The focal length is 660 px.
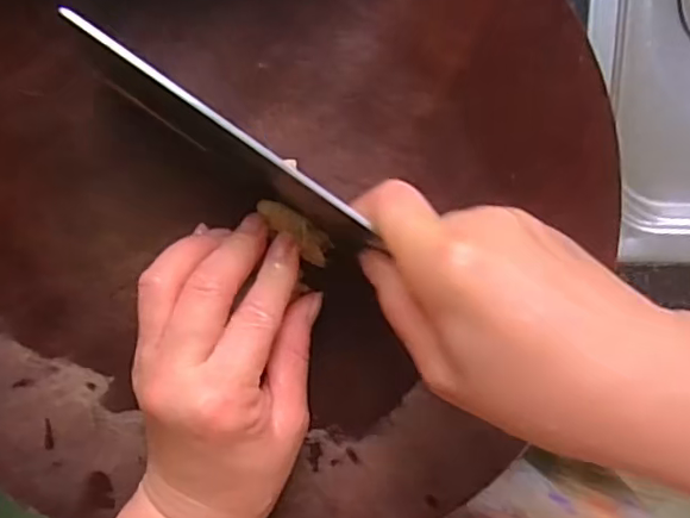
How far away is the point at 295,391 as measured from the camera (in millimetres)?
297

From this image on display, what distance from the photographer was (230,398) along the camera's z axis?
0.831 ft

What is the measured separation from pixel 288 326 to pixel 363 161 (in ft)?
0.29

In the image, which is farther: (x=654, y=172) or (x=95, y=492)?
(x=654, y=172)

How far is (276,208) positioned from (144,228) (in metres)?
0.07

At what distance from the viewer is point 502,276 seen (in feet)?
0.74

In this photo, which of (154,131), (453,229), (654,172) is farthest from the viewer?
(654,172)

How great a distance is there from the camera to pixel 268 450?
0.28 m

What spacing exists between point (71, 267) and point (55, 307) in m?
0.02

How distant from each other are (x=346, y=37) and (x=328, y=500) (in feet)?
0.76

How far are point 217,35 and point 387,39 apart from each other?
8.0 centimetres

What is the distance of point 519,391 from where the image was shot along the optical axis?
22.7 cm

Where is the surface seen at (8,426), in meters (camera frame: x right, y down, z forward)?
(-0.170, 0.085, 0.315)

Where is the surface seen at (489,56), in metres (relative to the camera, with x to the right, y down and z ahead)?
(0.066, -0.094, 0.321)

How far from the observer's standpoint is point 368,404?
0.33 meters

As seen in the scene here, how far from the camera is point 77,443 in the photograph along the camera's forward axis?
1.054ft

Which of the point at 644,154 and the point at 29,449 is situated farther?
the point at 644,154

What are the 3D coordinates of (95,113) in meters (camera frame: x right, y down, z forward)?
(-0.117, -0.068, 0.300)

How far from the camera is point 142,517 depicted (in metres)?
0.28

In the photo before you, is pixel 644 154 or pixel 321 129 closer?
pixel 321 129

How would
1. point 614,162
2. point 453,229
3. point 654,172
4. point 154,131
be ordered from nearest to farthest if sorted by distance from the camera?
1. point 453,229
2. point 154,131
3. point 614,162
4. point 654,172

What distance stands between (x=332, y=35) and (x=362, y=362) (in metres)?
0.16

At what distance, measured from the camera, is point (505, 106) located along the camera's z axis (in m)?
0.33
